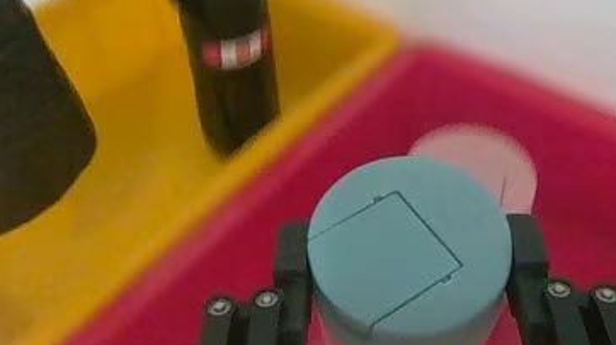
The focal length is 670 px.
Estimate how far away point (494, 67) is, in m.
0.319
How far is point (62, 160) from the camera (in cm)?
25.0
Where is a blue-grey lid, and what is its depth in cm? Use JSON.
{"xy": [407, 235], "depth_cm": 15.3}
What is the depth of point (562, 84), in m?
0.308
